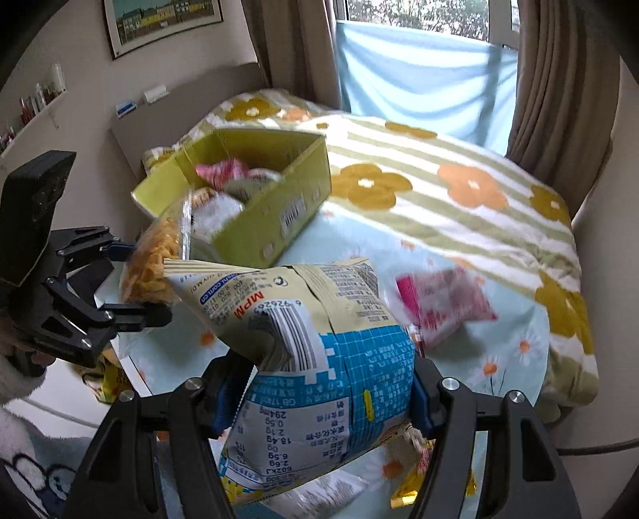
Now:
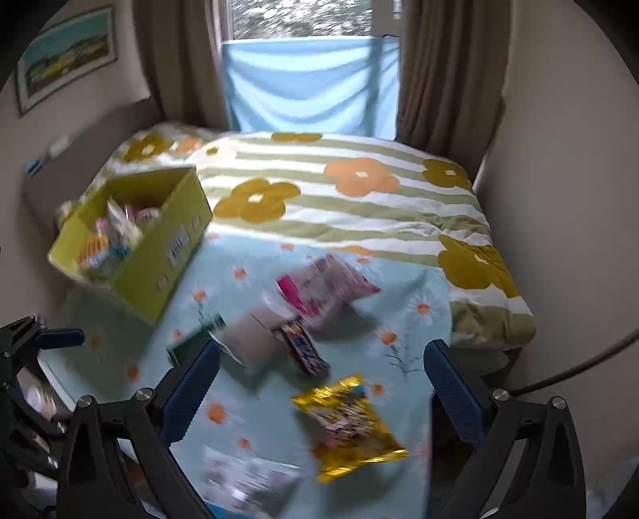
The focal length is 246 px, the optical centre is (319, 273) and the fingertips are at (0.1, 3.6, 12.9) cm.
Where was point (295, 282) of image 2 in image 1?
[416, 286]
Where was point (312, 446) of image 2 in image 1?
[385, 463]
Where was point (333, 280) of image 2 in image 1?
[459, 297]
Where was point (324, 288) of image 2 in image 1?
[448, 302]
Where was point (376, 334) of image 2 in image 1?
[480, 363]
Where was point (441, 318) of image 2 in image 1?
[538, 361]
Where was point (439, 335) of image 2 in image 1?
[533, 378]
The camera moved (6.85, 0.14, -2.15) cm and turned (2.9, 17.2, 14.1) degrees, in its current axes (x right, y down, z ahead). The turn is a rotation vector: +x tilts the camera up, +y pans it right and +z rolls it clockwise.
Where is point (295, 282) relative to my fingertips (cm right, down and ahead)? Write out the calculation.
Same point in image 1: (416, 286)
Lens distortion: too large to triangulate
Depth ≈ 34.5 cm
Right of the camera = (x - centre x) * depth / focal length = (295 - 319) * 34.5 / 246 = -3.4 cm
Down from the camera = (y - centre y) * depth / focal length = (282 - 273) * 34.5 / 246 = 1.3 cm
From the fingertips = (right, down, depth) - fingertips = (-3.4, 1.3, 34.5) - (0.1, 3.6, 12.9) = (-3.5, -2.3, 21.6) cm
Is that point where the fingertips would close? no
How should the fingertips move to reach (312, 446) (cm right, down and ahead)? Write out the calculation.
Same point in image 1: (385, 463)
Lens distortion: too large to triangulate
Depth ≈ 22.8 cm
Right of the camera ≈ -0.9 cm
Down from the camera ≈ 19.7 cm
From the fingertips = (right, down, depth) - fingertips = (-0.9, 19.7, 22.8) - (0.1, 3.6, 12.9) = (-1.0, 16.1, 9.9) cm
Is that point where the fingertips would close? no
